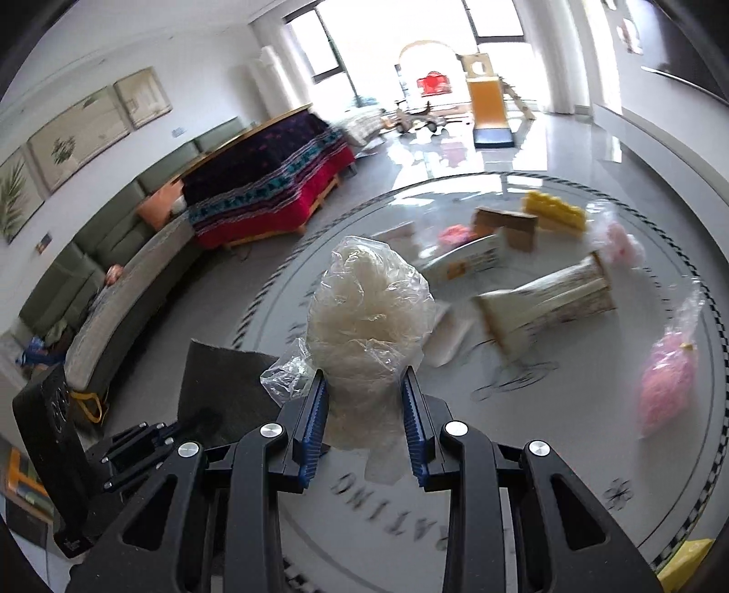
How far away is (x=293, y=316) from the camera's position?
42.7 cm

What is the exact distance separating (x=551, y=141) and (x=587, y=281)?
238.4 cm

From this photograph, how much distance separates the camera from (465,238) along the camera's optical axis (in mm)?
362

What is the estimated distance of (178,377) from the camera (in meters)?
1.107

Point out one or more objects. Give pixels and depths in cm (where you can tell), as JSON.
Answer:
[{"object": "round bench", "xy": [570, 456], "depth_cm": 17.6}, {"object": "clear plastic bag", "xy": [369, 315]}]

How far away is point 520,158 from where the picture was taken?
153.8 cm

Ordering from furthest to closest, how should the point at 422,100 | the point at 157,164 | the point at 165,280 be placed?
the point at 422,100, the point at 157,164, the point at 165,280

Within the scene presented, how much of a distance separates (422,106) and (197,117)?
2.451 metres

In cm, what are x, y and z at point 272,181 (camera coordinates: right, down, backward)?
(-46.6, -64.2, -126.4)

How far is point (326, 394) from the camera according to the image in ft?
0.376

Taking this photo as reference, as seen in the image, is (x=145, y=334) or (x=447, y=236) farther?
(x=145, y=334)

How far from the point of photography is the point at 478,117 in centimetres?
193.1

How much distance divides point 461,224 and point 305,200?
4.136ft

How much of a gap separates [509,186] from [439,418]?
0.571m

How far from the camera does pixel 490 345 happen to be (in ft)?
0.936

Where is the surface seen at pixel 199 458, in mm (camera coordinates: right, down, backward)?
(-46, 42, -60)

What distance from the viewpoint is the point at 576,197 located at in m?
0.400

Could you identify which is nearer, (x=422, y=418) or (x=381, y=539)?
(x=422, y=418)
